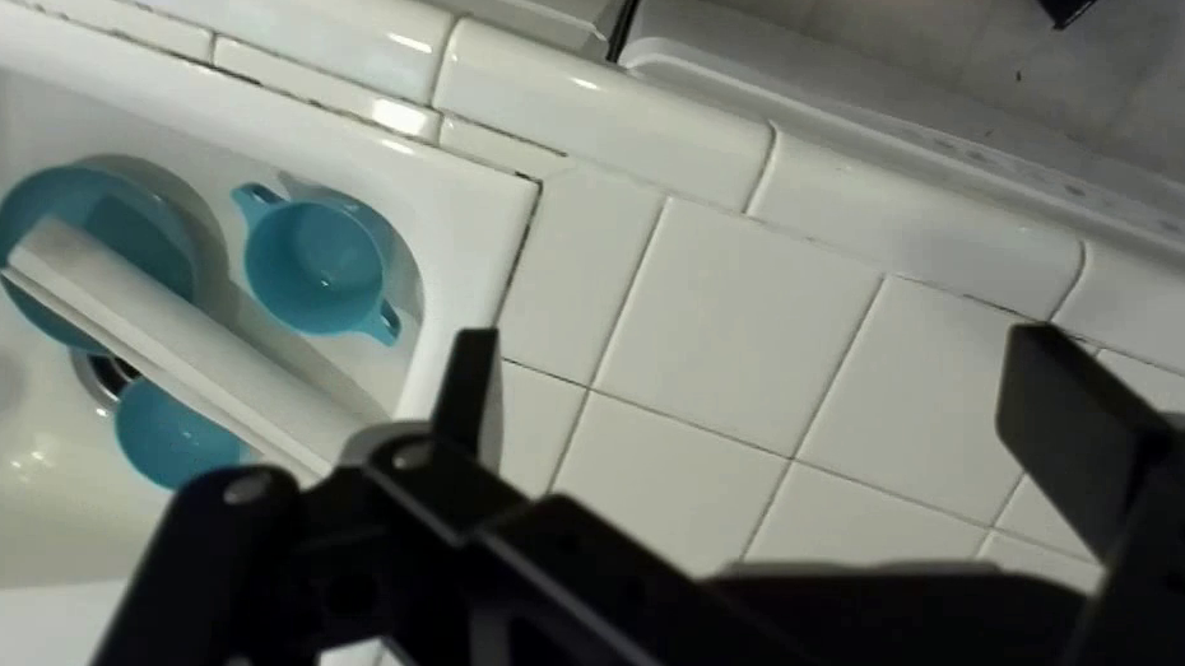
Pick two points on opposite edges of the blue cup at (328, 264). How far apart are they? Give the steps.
Physical size ≈ 9.5 cm
Endpoints: (245, 259), (386, 269)
Size in the image = sqrt((386 - 245)^2 + (269 - 259)^2) = 141 px
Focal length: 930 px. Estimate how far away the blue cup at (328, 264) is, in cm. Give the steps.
Depth = focal length * physical size / size in the image = 930 * 9.5 / 141 = 62.7 cm
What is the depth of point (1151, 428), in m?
0.126
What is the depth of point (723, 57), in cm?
61.1
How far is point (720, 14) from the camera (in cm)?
117.6
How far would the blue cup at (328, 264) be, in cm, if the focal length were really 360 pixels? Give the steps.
Depth = focal length * physical size / size in the image = 360 * 9.5 / 141 = 24.3 cm
